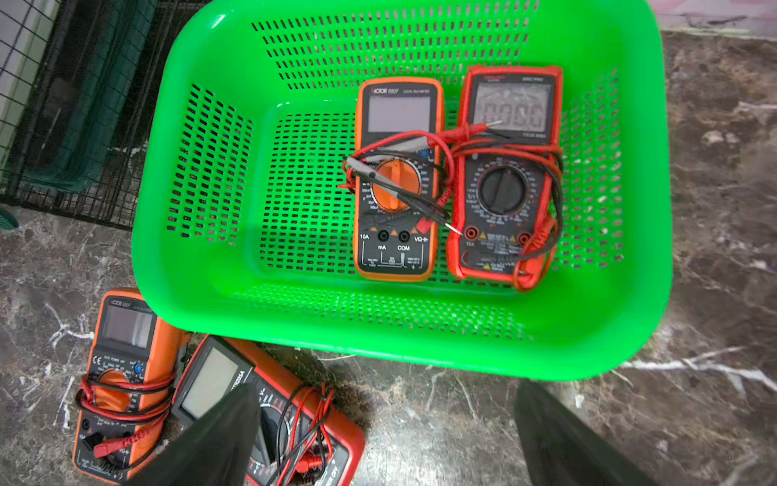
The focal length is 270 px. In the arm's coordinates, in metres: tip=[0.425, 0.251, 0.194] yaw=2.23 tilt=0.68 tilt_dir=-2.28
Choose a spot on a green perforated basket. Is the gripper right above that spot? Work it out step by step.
Green perforated basket: pixel (399, 350)
Where the gripper would land: (407, 356)
Offset right in the image ≈ -0.005 m
Offset up in the image ≈ 0.003 m
Image right, in the arm's axes = (cos(yaw), sin(yaw)) = (cos(2.23), sin(2.23)) = (-0.612, 0.790)
Image up, in the arm's axes = (-sin(yaw), cos(yaw)) = (-0.790, -0.612)
Move = offset right × image right + offset up × image up = -0.005 × (-0.612, 0.790) + 0.003 × (-0.790, -0.612) = (0.001, -0.006) m
Target = tip + move = (0.425, 0.251) + (0.001, -0.006) = (0.426, 0.245) m
Length of the move = √(0.001² + (-0.006)²) = 0.006 m
Lined up (within 0.02 m)? 0.006 < 0.02, so yes
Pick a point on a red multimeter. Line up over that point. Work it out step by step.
Red multimeter: pixel (504, 177)
Where the gripper would land: (407, 356)
Offset right in the image ≈ 0.075 m
Offset up in the image ≈ 0.121 m
Image right, in the arm's axes = (cos(yaw), sin(yaw)) = (cos(2.23), sin(2.23)) = (-0.612, 0.790)
Image up, in the arm's axes = (-sin(yaw), cos(yaw)) = (-0.790, -0.612)
Move = offset right × image right + offset up × image up = 0.075 × (-0.612, 0.790) + 0.121 × (-0.790, -0.612) = (-0.141, -0.015) m
Target = tip + move = (0.425, 0.251) + (-0.141, -0.015) = (0.284, 0.236) m
Length of the move = √((-0.141)² + (-0.015)²) = 0.142 m
Lined up before the move (within 0.02 m)? 0.142 ≥ 0.02, so no
